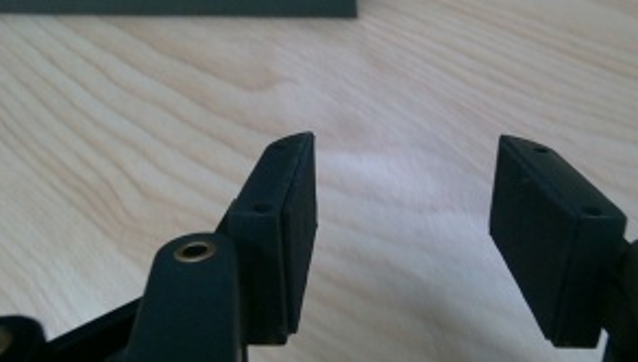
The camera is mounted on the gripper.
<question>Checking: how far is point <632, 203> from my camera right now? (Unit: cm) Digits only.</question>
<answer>14.0</answer>
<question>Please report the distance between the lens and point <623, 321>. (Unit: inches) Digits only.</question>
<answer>2.7</answer>
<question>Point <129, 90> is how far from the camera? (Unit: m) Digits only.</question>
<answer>0.189</answer>
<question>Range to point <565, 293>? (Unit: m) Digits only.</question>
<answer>0.075</answer>
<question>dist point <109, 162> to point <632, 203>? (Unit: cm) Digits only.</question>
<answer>17.7</answer>
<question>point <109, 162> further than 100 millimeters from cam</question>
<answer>Yes.</answer>
